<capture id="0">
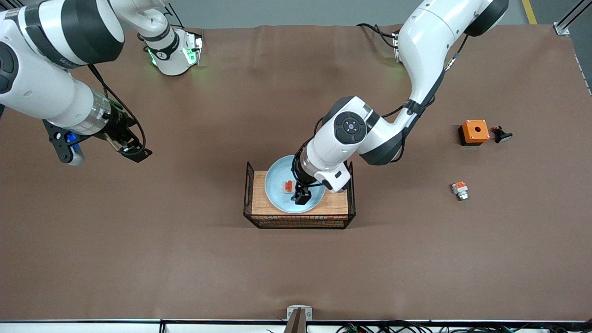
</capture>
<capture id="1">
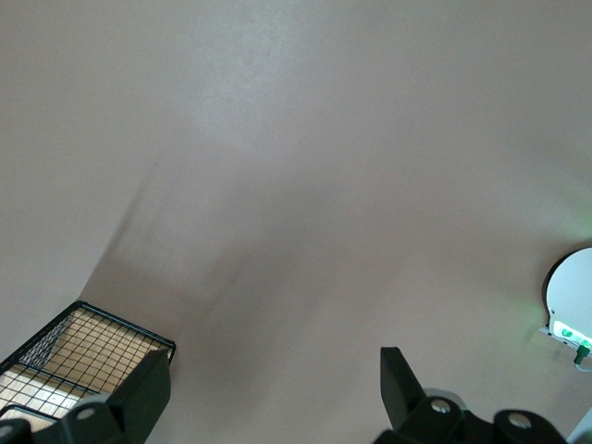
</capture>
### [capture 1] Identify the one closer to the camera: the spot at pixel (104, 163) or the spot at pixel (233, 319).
I'd say the spot at pixel (104, 163).

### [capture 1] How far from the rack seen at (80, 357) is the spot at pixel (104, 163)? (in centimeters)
approx 24.9cm

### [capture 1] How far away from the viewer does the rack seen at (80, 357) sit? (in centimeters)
That's 43.1cm.

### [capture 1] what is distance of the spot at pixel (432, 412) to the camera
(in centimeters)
10.1cm, roughly.

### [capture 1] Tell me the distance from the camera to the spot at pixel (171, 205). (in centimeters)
50.1cm, roughly.

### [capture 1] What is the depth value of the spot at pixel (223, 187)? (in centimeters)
Maybe 50.4cm.

